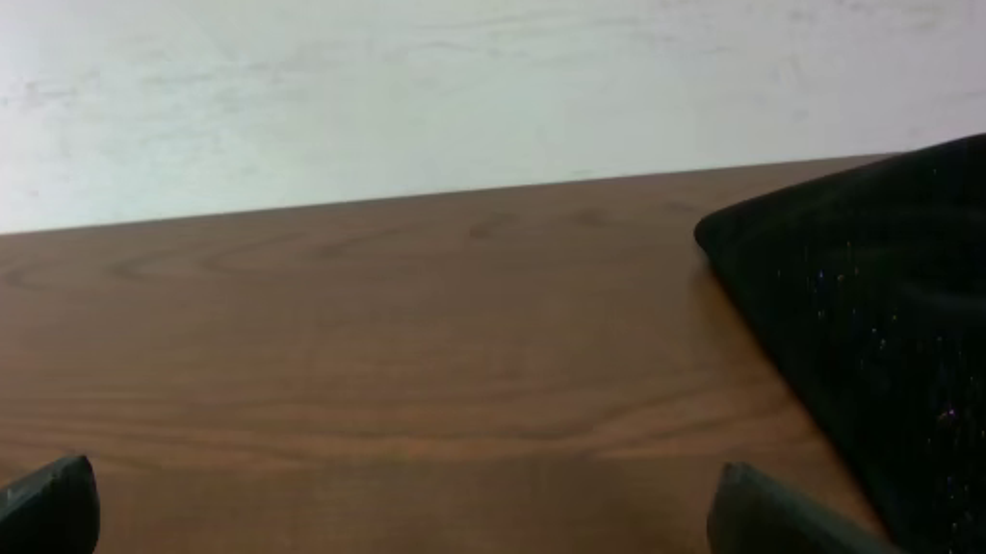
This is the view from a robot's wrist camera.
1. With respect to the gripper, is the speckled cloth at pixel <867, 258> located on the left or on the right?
right
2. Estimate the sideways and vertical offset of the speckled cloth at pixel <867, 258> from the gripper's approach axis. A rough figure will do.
24 cm to the right, 5 cm down
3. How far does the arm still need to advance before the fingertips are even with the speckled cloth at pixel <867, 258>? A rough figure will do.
about 23 cm
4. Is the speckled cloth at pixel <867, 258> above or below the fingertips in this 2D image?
above
